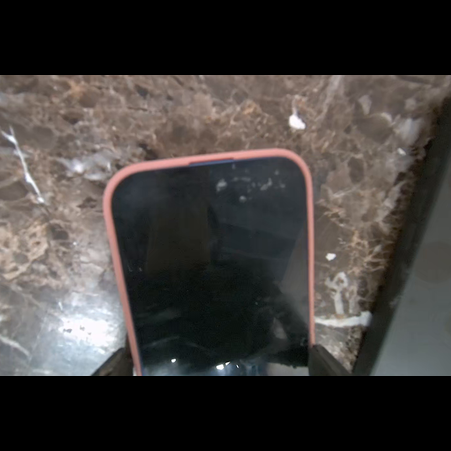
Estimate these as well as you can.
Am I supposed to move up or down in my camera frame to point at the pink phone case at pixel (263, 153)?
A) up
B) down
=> A)
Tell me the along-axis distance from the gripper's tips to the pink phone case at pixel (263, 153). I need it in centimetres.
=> 2.0 centimeters.
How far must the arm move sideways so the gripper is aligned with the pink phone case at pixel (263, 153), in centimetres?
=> Right: 1.6 centimeters.
